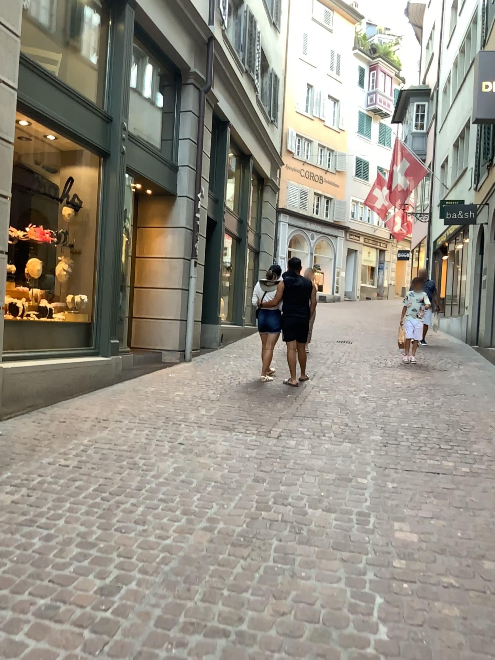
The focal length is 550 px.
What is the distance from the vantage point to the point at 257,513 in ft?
10.1

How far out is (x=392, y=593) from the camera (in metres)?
2.33

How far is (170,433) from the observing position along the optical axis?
4453 millimetres

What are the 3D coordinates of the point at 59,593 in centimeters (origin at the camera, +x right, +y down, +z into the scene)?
(-76, 110, 224)

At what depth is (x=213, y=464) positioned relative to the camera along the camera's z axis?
3824mm

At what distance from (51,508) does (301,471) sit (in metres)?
1.61

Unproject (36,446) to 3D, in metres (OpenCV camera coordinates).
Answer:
(-1.55, 0.91, 4.03)

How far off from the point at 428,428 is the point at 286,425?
1285mm

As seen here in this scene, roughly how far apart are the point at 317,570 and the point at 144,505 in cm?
109

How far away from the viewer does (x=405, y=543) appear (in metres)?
2.76

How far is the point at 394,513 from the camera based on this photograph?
123 inches

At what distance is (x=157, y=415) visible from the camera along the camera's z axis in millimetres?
4945

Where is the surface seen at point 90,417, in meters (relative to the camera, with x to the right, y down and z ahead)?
(-1.36, 0.83, 4.78)

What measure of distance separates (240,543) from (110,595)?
0.70 metres

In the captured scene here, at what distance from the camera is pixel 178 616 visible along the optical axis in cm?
213

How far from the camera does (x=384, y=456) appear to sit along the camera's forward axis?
13.5 feet
